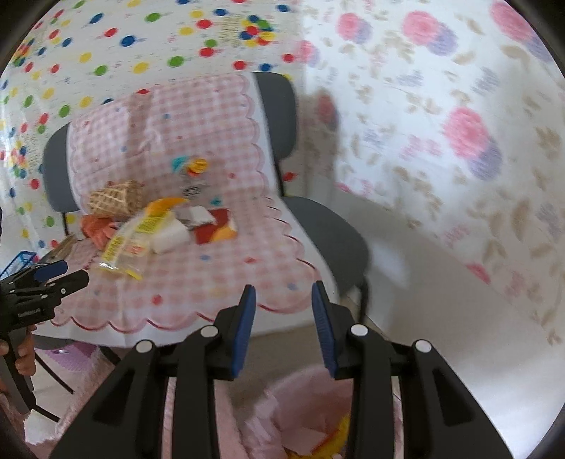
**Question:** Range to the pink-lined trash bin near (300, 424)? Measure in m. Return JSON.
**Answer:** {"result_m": 0.348}

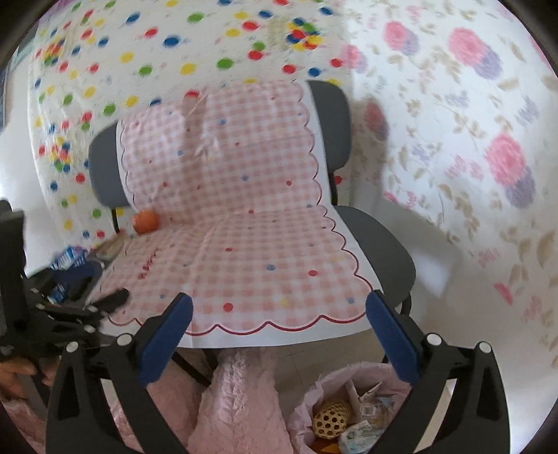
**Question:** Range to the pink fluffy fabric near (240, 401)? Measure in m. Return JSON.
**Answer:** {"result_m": 0.265}

